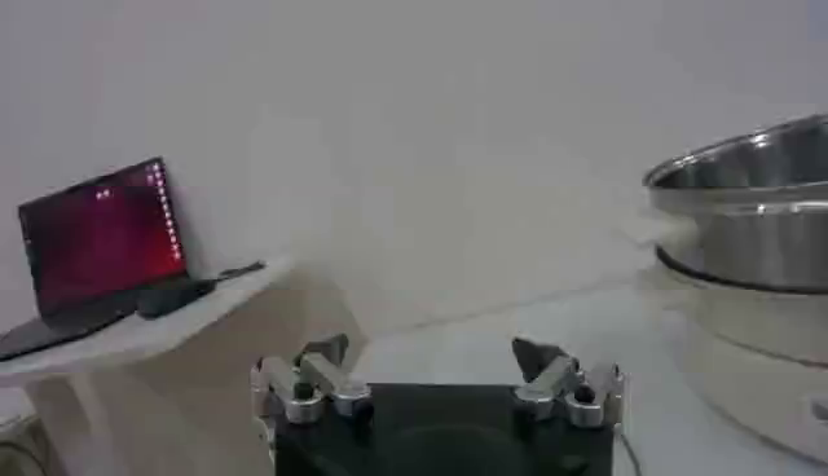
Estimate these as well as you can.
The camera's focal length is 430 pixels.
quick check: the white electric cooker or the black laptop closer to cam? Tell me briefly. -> That's the white electric cooker.
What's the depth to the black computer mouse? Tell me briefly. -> Close to 59.3 centimeters.
